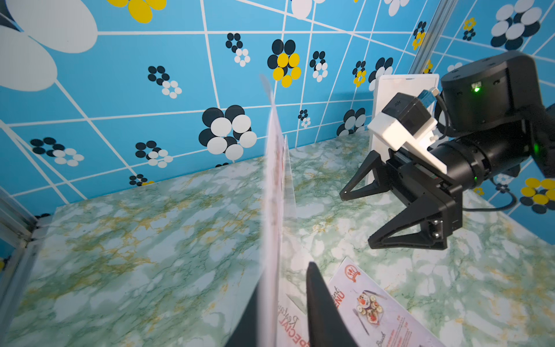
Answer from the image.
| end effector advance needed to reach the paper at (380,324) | 5.1 inches |
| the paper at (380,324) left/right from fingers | right by 6.7 inches |
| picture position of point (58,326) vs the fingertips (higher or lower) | lower |
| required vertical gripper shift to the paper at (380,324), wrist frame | down by 12.6 inches |
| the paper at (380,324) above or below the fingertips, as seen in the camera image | below |
